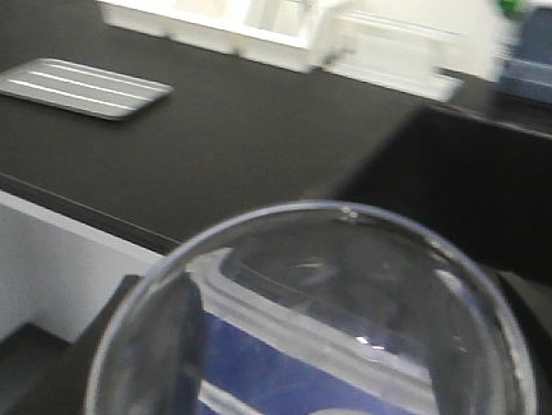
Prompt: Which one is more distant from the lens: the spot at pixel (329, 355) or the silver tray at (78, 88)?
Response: The silver tray at (78, 88).

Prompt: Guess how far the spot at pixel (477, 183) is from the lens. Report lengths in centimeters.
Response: It's about 102.4 cm away.

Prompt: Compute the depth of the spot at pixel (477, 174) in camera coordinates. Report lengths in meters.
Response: The camera is 1.018 m from the spot at pixel (477, 174).

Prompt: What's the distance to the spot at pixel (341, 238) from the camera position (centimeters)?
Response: It's about 12.1 cm away.

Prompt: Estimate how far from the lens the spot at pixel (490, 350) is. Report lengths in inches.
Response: Approximately 4.3 in.

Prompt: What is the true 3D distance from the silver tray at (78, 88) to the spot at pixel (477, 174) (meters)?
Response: I get 0.647 m.

